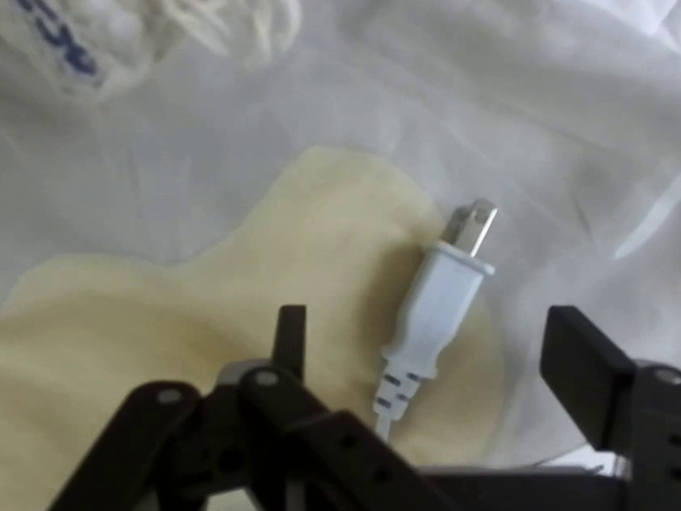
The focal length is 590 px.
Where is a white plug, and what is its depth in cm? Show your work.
Pixel: (440, 304)
Edges: (374, 410), (493, 204)
Size in pixels = √((493 - 374)² + (410 - 204)²) = 238 px
True size ≈ 7.0 cm
Depth = focal length · true size / size in pixels = 590 · 7.0 / 238 = 17.4 cm
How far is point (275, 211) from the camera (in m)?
0.185
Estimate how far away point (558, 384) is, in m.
0.156
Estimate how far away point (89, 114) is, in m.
0.190
